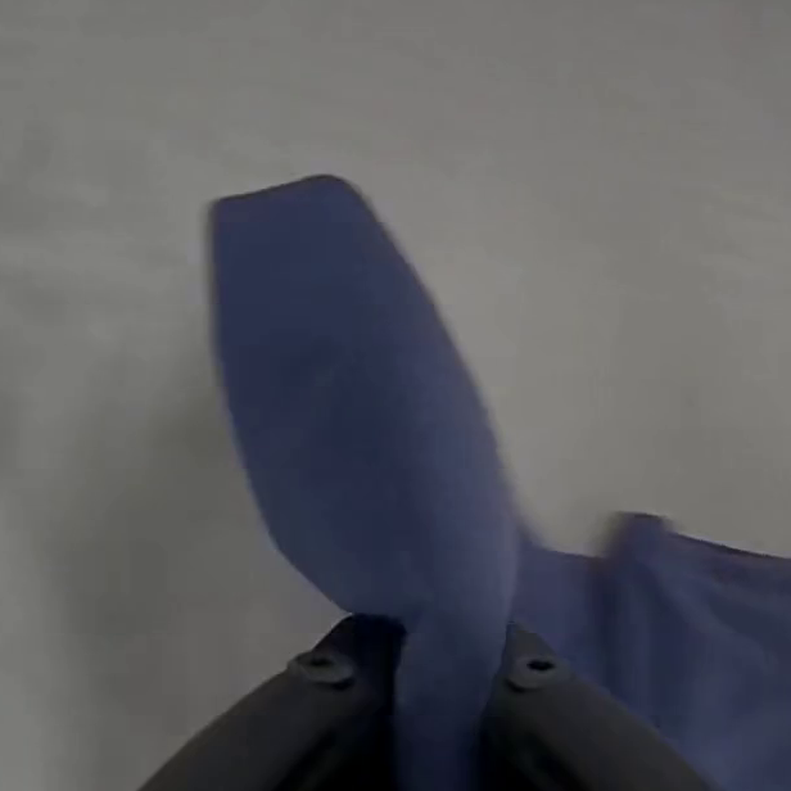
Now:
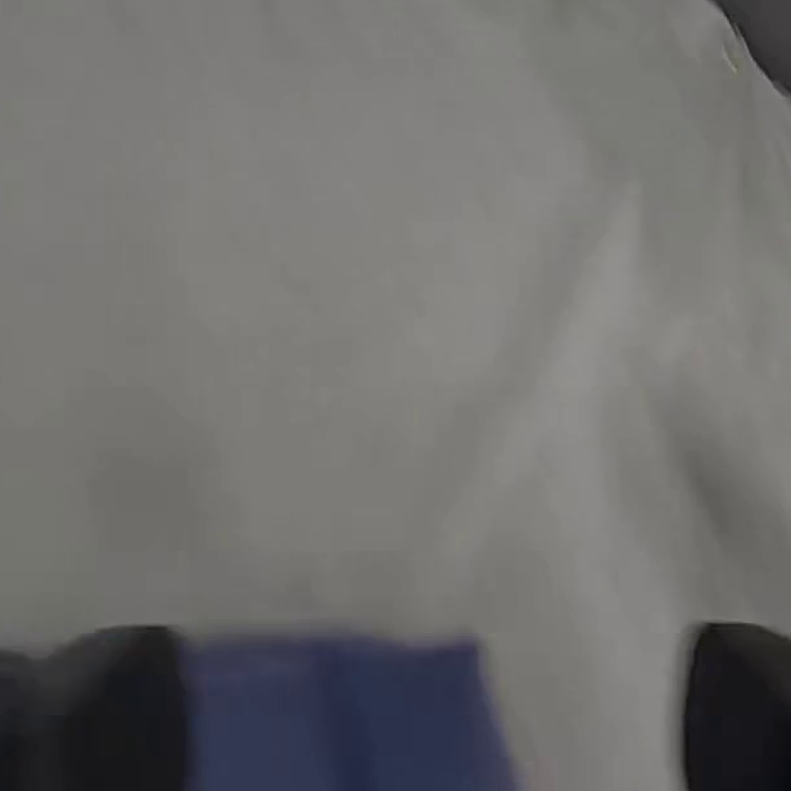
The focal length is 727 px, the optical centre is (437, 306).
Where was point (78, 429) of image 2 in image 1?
[717, 398]
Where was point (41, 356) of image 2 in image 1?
[690, 343]
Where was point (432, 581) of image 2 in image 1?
out of view
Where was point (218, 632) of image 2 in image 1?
[788, 543]
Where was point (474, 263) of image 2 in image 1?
out of view
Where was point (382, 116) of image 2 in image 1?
out of view
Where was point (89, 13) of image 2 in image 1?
[655, 79]
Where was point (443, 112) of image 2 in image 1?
out of view
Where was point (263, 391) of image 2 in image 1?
out of view
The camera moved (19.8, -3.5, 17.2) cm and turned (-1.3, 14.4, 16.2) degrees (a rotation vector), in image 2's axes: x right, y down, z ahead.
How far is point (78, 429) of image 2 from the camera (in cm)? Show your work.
Match in image 1: (717, 398)
Lens distortion: too large to triangulate
Depth ≈ 24.9 cm
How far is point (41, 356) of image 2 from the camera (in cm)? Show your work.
Match in image 1: (690, 343)
Lens distortion: too large to triangulate
Depth ≈ 26.1 cm
